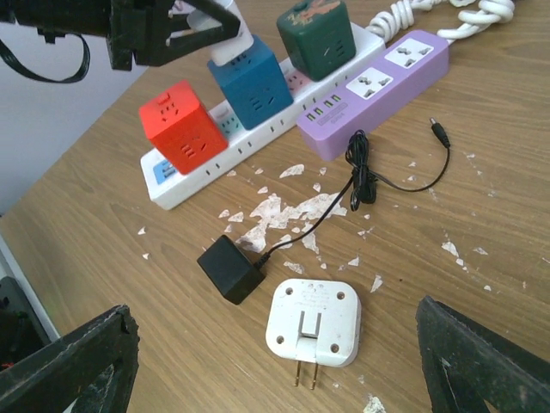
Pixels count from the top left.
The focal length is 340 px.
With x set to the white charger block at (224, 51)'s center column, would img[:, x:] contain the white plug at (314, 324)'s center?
yes
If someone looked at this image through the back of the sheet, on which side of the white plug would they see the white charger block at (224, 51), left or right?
right
